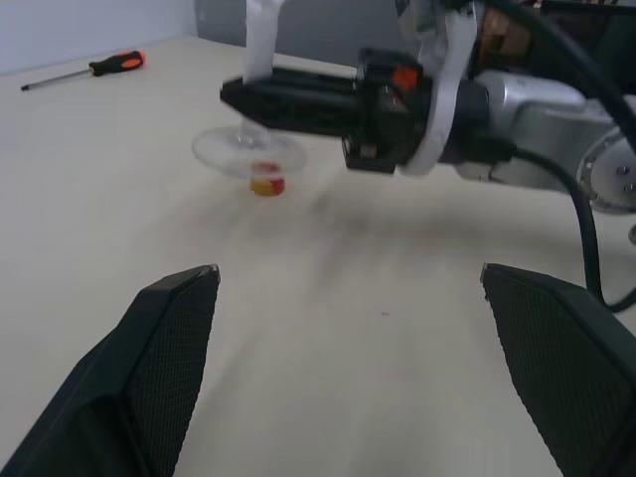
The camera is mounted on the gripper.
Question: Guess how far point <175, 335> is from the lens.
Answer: Approximately 2.9 inches.

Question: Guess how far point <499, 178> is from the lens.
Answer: Approximately 9.6 inches.

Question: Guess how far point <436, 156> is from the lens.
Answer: Approximately 8.7 inches.

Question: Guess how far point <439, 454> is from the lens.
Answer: Approximately 6.6 inches.

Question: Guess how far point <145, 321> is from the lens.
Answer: Approximately 2.7 inches.

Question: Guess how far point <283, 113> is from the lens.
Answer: Approximately 8.5 inches.

